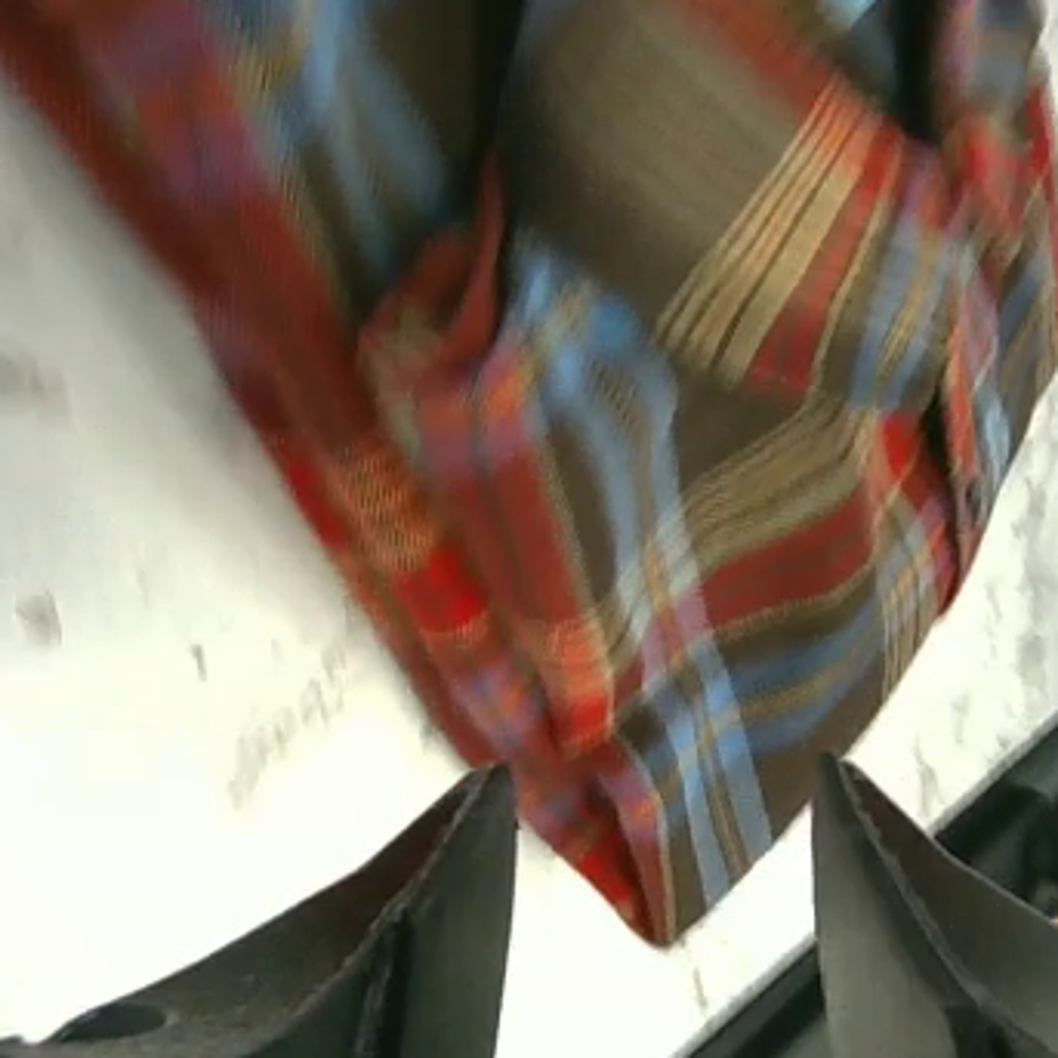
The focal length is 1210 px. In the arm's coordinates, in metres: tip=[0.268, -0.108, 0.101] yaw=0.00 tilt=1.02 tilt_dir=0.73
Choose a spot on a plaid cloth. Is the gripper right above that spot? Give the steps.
Plaid cloth: pixel (636, 325)
Going straight down, the gripper lands at: (233, 651)
Offset right in the picture: about 0.043 m
Offset up in the picture: about 0.054 m
Picture right, in the arm's axes = (cos(yaw), sin(yaw)) = (cos(0.00), sin(0.00)) = (1.000, 0.000)
Picture up, in the arm's axes = (-sin(yaw), cos(yaw)) = (0.000, 1.000)
Move = offset right * picture right + offset up * picture up = 0.043 * (1.000, 0.000) + 0.054 * (0.000, 1.000) = (0.043, 0.054) m
Target = tip + move = (0.268, -0.108) + (0.043, 0.054) = (0.311, -0.054) m
Distance to move = sqrt(0.043^2 + 0.054^2) = 0.069 m
Lined up (within 0.02 m)? 0.069 >= 0.02, so no
